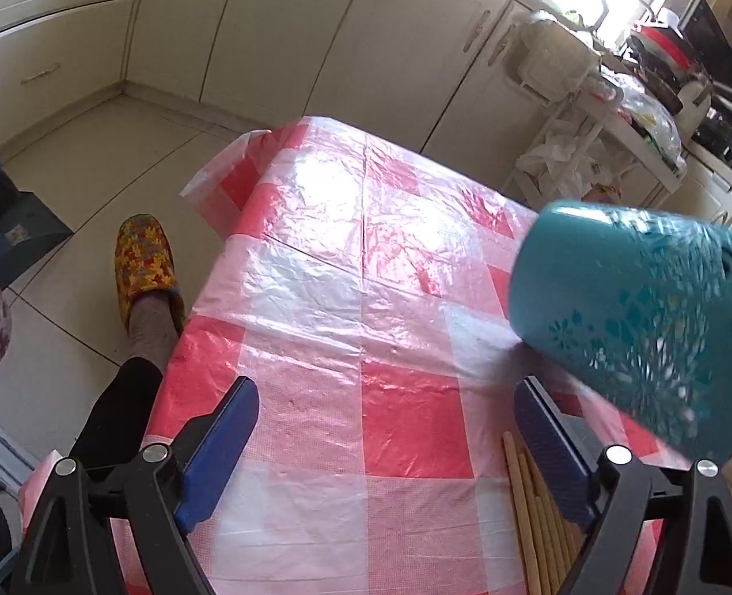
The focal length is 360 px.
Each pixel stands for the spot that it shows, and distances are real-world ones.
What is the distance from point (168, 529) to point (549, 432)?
96 mm

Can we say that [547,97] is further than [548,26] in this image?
Yes

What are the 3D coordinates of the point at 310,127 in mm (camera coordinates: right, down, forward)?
(-54, -158, 302)

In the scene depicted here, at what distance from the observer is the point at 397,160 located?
1.089ft

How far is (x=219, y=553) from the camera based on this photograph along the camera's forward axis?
0.09m

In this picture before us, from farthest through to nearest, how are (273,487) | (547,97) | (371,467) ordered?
(547,97), (371,467), (273,487)

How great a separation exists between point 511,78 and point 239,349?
3.245 feet

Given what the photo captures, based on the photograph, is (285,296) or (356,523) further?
(285,296)

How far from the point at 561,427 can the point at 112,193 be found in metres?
0.96

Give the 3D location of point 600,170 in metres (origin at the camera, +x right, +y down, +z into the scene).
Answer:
(0.551, -0.297, 0.667)

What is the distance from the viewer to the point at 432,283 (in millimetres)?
229

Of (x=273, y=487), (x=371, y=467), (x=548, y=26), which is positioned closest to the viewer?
(x=273, y=487)

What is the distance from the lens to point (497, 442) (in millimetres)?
167

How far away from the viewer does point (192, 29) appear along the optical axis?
77.8cm

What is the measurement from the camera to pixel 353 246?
21.9 centimetres

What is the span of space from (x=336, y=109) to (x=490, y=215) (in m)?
0.79

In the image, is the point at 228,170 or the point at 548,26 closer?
the point at 228,170

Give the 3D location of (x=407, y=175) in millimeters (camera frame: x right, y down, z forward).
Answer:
(38, -114, 318)

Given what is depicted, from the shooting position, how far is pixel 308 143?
0.915ft

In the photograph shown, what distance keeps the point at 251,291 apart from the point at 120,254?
0.45 meters

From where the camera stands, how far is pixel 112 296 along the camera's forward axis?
555 mm

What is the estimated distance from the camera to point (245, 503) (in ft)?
0.34

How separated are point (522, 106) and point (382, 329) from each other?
3.094 ft
